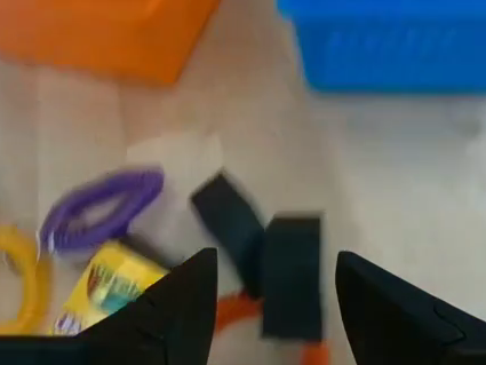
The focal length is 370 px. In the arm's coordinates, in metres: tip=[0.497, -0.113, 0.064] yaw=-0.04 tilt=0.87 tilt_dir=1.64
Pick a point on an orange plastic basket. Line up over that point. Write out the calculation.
Orange plastic basket: pixel (113, 32)
Where the gripper would land: (275, 275)
Error right in the image ~ -0.065 m
Error up in the image ~ 0.108 m
Image right, in the arm's axes = (cos(yaw), sin(yaw)) = (cos(-0.04), sin(-0.04)) = (0.999, -0.040)
Image up, in the arm's axes = (-sin(yaw), cos(yaw)) = (0.040, 0.999)
Move = error right * image right + error up * image up = -0.065 * (0.999, -0.040) + 0.108 * (0.040, 0.999) = (-0.061, 0.110) m
New position = tip + move = (0.497, -0.113) + (-0.061, 0.110) = (0.436, -0.003) m
Length of the move = sqrt((-0.061)**2 + 0.110**2) = 0.126 m
Lined up before moving (within 0.02 m)? 0.126 >= 0.02, so no
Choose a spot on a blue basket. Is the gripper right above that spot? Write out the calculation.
Blue basket: pixel (400, 41)
Where the gripper would land: (275, 275)
Error right in the image ~ 0.051 m
Error up in the image ~ 0.081 m
Image right, in the arm's axes = (cos(yaw), sin(yaw)) = (cos(-0.04), sin(-0.04)) = (0.999, -0.040)
Image up, in the arm's axes = (-sin(yaw), cos(yaw)) = (0.040, 0.999)
Move = error right * image right + error up * image up = 0.051 * (0.999, -0.040) + 0.081 * (0.040, 0.999) = (0.054, 0.079) m
New position = tip + move = (0.497, -0.113) + (0.054, 0.079) = (0.551, -0.034) m
Length of the move = sqrt(0.054**2 + 0.079**2) = 0.096 m
Lined up (within 0.02 m)? 0.096 >= 0.02, so no
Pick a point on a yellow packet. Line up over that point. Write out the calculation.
Yellow packet: pixel (120, 272)
Where the gripper would land: (275, 275)
Error right in the image ~ -0.058 m
Error up in the image ~ 0.008 m
Image right, in the arm's axes = (cos(yaw), sin(yaw)) = (cos(-0.04), sin(-0.04)) = (0.999, -0.040)
Image up, in the arm's axes = (-sin(yaw), cos(yaw)) = (0.040, 0.999)
Move = error right * image right + error up * image up = -0.058 * (0.999, -0.040) + 0.008 * (0.040, 0.999) = (-0.058, 0.010) m
New position = tip + move = (0.497, -0.113) + (-0.058, 0.010) = (0.439, -0.103) m
Length of the move = sqrt((-0.058)**2 + 0.010**2) = 0.059 m
Lined up before moving (within 0.02 m)? 0.059 >= 0.02, so no
